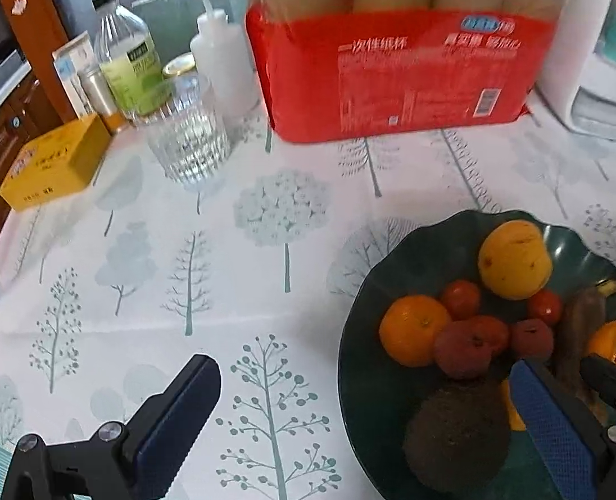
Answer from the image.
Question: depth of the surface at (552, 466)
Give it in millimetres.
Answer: ~62 mm

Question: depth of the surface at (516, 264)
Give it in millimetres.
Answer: ~192 mm

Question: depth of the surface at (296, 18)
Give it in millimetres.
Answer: ~209 mm

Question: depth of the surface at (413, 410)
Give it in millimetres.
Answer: ~192 mm

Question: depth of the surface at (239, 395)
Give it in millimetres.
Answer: ~224 mm

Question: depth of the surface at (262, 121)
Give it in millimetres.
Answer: ~377 mm

